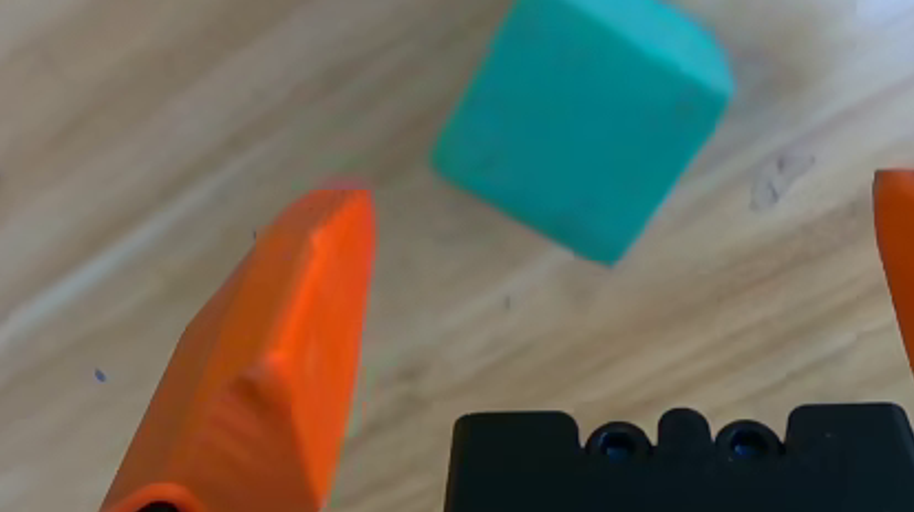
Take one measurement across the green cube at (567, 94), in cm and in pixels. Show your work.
Actual size ≈ 3.9 cm
Endpoints: (488, 50), (688, 162)
Size in pixels = √((688 - 488)² + (162 - 50)²) = 229 px
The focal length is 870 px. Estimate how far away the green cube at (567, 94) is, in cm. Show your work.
Distance from the camera = focal length · actual size / size in pixels = 870 · 3.9 / 229 = 14.8 cm
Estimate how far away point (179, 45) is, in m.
0.191
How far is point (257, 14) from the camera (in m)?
0.187
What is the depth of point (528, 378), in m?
0.222
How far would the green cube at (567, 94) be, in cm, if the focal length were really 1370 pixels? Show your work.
Distance from the camera = focal length · actual size / size in pixels = 1370 · 3.9 / 229 = 23.3 cm
